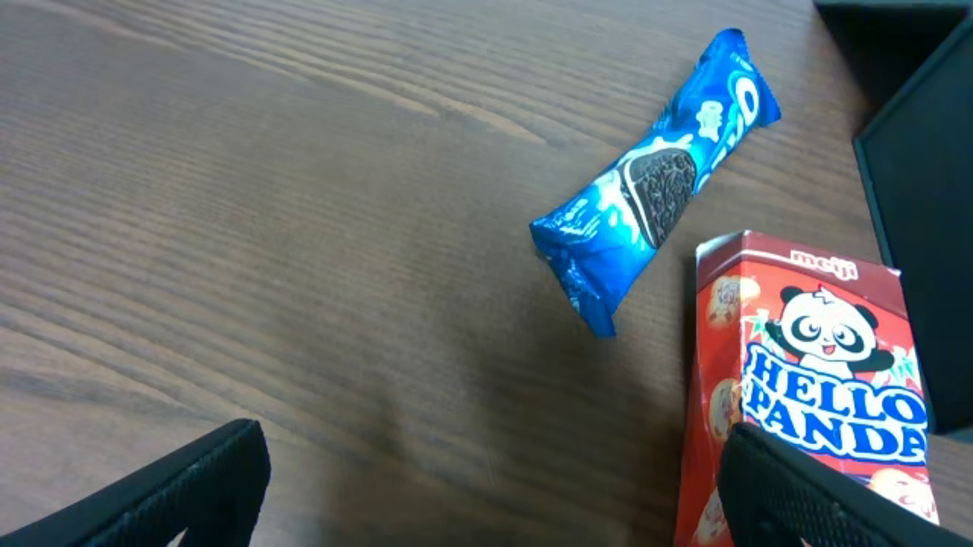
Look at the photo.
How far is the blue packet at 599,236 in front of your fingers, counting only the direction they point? 10.1 centimeters.
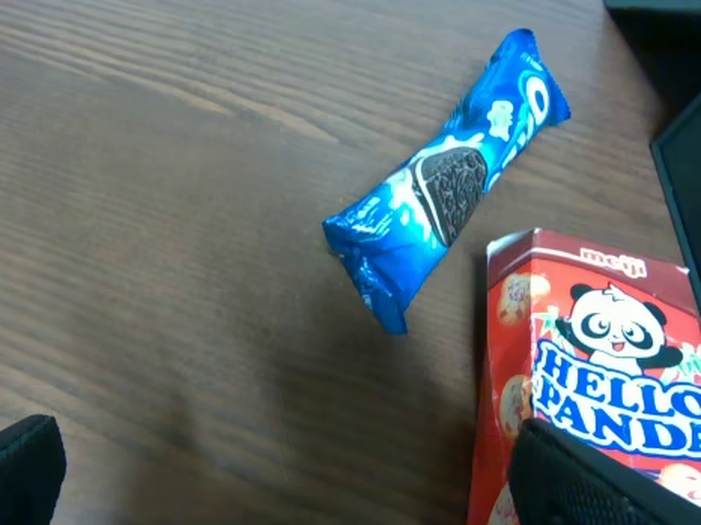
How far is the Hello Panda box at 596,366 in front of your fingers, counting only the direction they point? 5.7 centimeters.
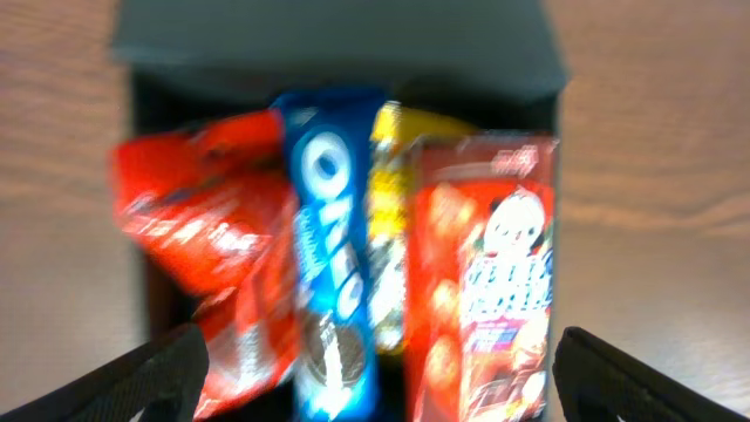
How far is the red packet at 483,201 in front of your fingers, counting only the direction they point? 7.9 centimeters.
